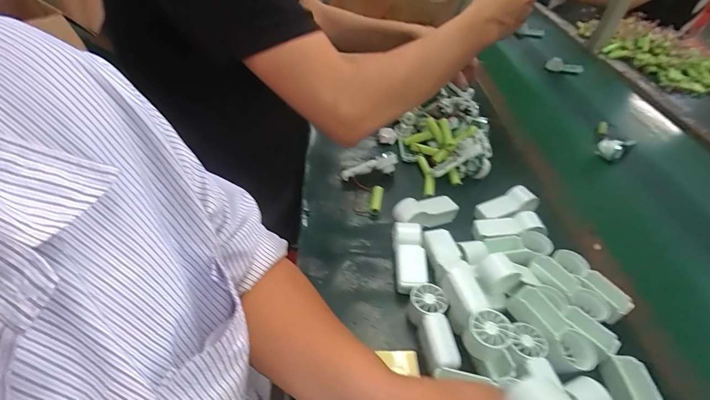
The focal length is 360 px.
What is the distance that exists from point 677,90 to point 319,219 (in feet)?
3.669

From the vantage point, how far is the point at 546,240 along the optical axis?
476 millimetres

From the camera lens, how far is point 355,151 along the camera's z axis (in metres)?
0.643

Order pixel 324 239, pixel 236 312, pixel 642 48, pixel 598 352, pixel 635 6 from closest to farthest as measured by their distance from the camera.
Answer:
1. pixel 236 312
2. pixel 598 352
3. pixel 324 239
4. pixel 642 48
5. pixel 635 6

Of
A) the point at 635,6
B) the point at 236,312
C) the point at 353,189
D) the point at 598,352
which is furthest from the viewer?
the point at 635,6

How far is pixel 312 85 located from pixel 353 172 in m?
0.193

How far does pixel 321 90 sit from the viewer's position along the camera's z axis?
0.404 metres

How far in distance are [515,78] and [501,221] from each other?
2.546 feet

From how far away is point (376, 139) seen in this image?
2.162 feet

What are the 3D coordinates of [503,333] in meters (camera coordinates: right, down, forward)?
(0.141, 0.126, 0.341)

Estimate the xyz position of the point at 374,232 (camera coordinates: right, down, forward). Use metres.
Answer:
(0.027, 0.046, 0.508)

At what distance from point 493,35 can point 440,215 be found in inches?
11.91

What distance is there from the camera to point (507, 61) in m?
1.079

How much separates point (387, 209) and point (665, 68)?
3.361 ft

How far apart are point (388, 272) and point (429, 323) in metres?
0.092

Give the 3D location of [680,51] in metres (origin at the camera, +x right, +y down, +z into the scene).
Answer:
(0.998, -0.455, 1.107)

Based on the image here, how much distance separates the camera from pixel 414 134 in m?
0.659

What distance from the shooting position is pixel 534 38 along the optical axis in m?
1.202

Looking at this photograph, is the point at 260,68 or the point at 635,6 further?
the point at 635,6

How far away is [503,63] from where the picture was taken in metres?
1.079

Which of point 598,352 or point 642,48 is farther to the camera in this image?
point 642,48

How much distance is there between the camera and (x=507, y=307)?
402 mm

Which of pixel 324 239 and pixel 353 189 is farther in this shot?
pixel 353 189
